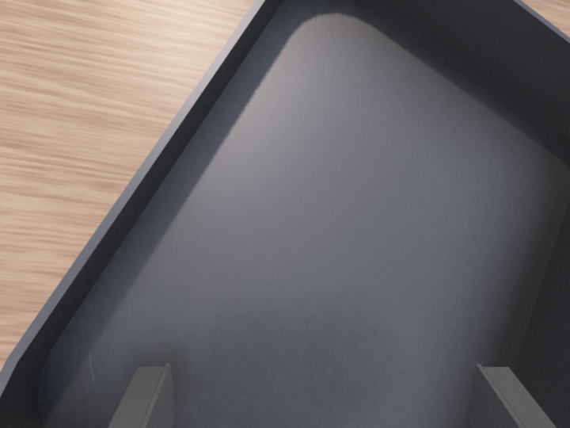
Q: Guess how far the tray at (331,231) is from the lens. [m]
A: 0.149 m.
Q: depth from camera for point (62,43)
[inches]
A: 5.5 in.
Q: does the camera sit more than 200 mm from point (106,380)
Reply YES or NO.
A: NO.
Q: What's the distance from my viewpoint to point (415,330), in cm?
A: 15.0 cm.
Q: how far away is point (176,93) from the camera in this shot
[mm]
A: 146 mm.
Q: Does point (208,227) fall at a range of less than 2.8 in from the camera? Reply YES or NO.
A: NO.
